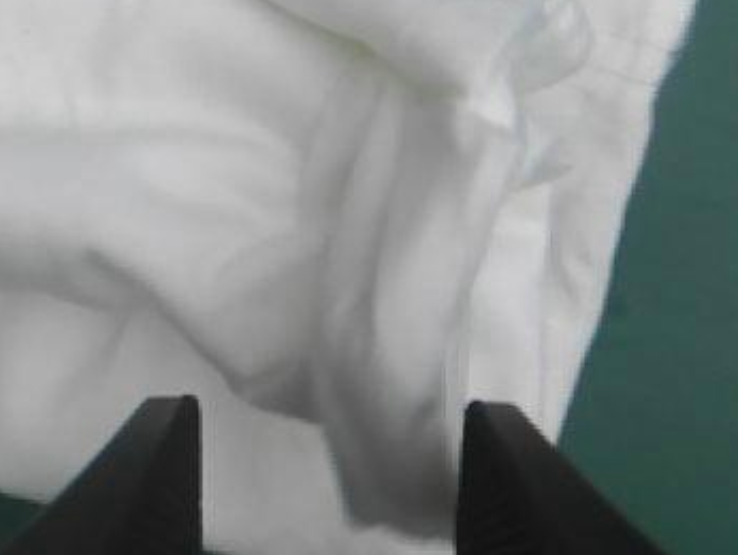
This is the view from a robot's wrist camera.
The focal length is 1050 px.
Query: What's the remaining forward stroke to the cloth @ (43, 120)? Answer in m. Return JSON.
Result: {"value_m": 0.080}
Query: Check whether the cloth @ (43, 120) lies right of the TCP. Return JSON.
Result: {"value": false}
